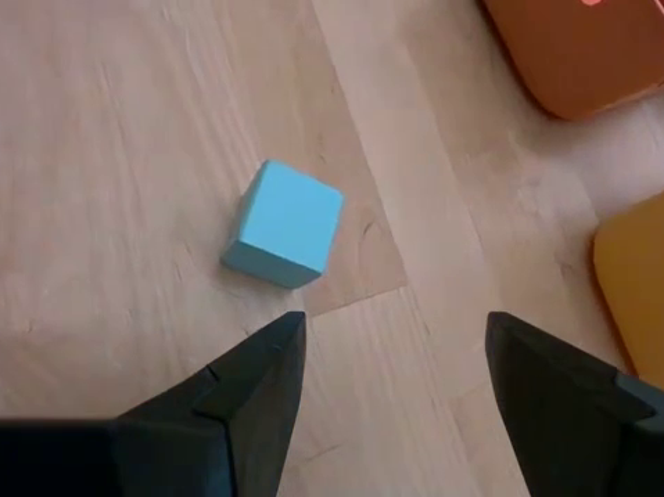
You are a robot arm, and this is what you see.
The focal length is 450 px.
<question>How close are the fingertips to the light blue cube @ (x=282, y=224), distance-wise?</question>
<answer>About 2.1 inches straight-line.</answer>
